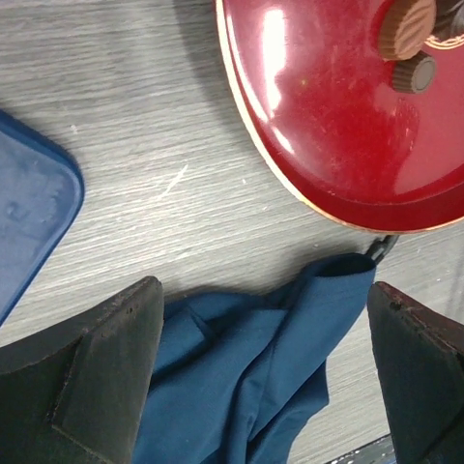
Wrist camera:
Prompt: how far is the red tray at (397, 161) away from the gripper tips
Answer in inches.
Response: 6.9

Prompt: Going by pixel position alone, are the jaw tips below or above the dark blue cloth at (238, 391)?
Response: above

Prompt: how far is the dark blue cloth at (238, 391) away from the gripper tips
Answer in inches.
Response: 6.8

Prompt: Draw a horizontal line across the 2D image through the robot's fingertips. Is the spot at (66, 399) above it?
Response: no

